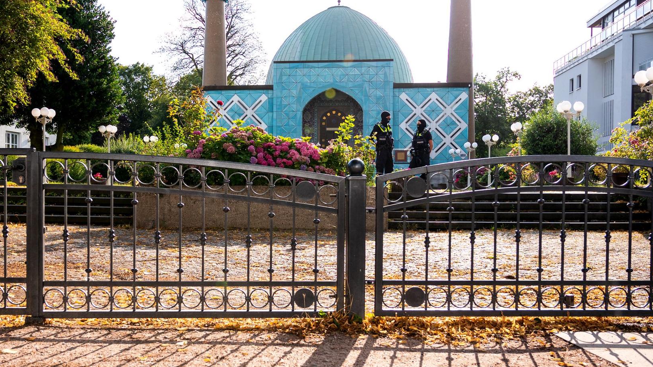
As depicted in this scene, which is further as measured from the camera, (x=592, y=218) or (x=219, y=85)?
(x=219, y=85)

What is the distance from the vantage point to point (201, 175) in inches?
160

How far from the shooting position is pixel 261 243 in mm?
9008

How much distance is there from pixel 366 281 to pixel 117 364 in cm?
183

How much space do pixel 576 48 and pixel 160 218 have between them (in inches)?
1431

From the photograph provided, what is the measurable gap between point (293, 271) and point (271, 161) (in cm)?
725

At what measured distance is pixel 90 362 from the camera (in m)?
3.28

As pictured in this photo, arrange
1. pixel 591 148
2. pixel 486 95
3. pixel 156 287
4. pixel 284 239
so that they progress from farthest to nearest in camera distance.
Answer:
pixel 486 95
pixel 591 148
pixel 284 239
pixel 156 287

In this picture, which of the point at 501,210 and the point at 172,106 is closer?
the point at 501,210

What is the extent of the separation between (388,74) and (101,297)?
74.8 feet

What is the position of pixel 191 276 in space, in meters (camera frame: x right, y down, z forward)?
(-1.56, 1.07, 6.01)

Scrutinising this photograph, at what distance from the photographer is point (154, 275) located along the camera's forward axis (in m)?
5.98

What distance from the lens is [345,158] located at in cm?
1174

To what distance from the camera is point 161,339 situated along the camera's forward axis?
12.2 ft

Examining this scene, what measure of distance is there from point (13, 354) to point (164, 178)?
796 cm

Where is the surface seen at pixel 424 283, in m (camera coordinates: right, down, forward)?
(0.76, 0.77, 3.98)

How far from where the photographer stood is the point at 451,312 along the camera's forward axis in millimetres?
3985

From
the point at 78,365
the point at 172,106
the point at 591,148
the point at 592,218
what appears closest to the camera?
the point at 78,365

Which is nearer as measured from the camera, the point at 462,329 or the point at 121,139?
the point at 462,329

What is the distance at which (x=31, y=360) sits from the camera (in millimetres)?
3308

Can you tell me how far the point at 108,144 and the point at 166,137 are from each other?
7254mm

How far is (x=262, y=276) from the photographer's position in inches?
239

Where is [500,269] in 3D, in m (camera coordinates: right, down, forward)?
(2.17, 1.08, 6.41)
